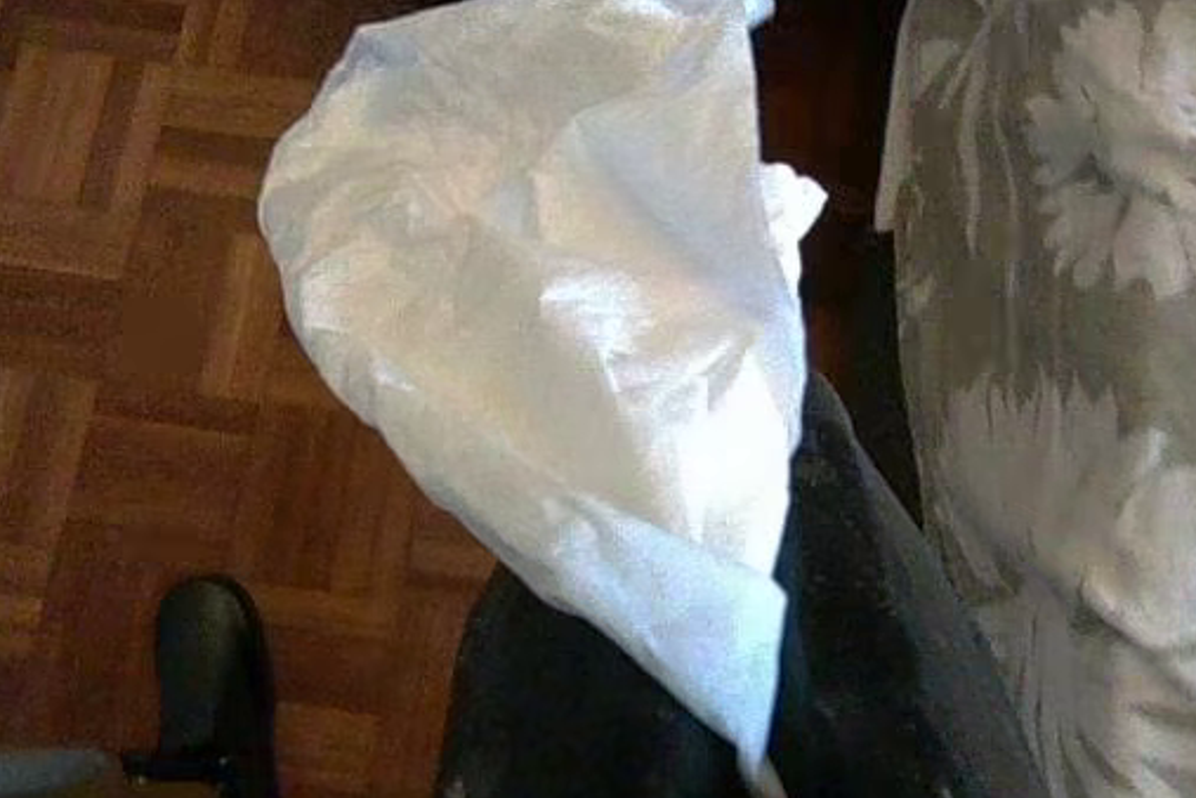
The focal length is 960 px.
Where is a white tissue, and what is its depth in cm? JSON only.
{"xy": [439, 241], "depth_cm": 7.6}
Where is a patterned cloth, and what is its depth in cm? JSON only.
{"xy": [1147, 175], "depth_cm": 30.7}
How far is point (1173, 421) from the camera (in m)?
0.292
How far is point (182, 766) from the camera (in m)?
0.566
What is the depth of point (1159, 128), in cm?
30.5
